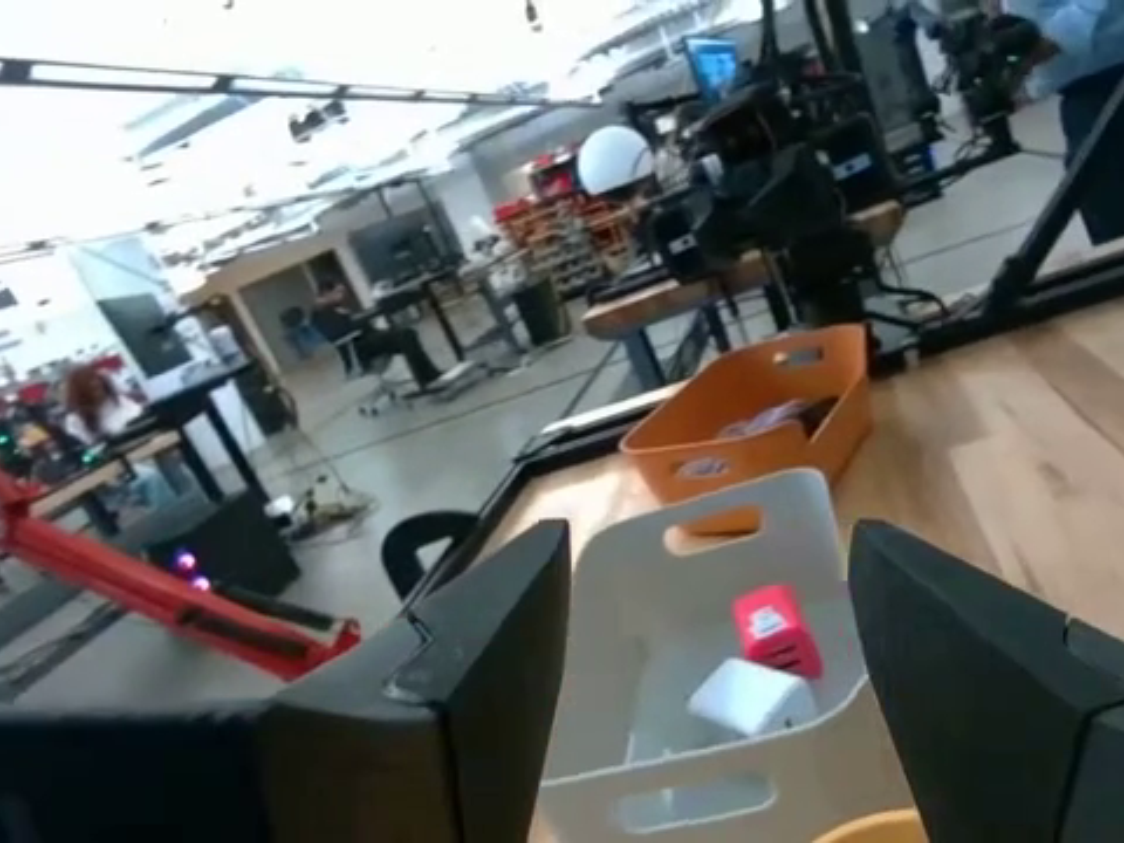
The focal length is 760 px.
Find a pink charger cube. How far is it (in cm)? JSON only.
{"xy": [778, 645], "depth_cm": 36.7}
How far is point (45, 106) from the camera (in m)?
3.597
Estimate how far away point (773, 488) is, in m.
0.417
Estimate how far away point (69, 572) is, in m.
0.393
